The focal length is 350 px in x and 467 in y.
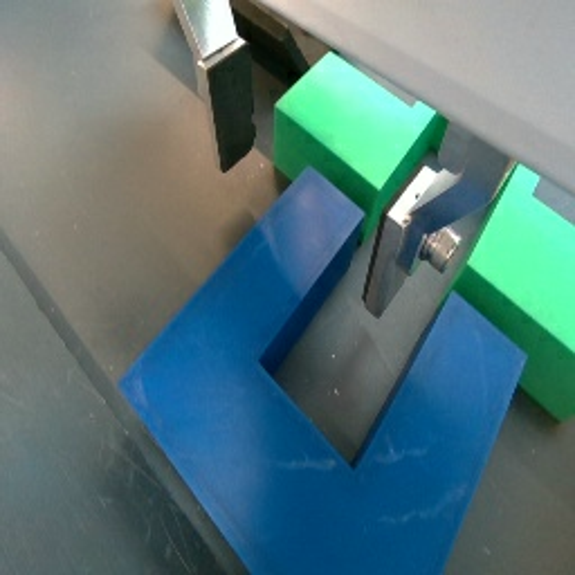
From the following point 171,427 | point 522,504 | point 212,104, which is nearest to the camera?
point 171,427

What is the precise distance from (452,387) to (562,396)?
0.058 metres

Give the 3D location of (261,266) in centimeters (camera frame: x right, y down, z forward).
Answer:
(-0.7, -0.6, 13.1)

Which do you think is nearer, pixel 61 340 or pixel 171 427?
pixel 171 427

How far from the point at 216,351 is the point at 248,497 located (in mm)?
36

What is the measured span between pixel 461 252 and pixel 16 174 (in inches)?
9.12

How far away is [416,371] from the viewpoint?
11.8 cm

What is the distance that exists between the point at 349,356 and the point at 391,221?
5.4 cm

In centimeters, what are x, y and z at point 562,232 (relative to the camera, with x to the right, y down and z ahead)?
(11.7, -1.7, 14.4)

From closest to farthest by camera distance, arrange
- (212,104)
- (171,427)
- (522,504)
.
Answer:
1. (171,427)
2. (522,504)
3. (212,104)

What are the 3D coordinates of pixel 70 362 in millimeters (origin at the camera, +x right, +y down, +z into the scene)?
(-81, 22, 133)

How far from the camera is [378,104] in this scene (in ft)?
0.557

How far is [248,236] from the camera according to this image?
5.36 inches

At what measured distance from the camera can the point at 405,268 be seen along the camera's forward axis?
12.8 centimetres

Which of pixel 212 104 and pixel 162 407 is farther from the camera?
pixel 212 104

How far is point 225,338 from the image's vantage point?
0.391 feet

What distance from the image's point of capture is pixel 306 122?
16.3 centimetres

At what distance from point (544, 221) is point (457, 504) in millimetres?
101

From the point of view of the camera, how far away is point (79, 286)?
0.520 feet

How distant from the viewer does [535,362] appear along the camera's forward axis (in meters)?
0.137

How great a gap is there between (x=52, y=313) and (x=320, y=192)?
123 mm

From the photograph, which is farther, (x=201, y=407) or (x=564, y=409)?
(x=564, y=409)

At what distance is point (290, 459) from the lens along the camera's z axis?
105mm
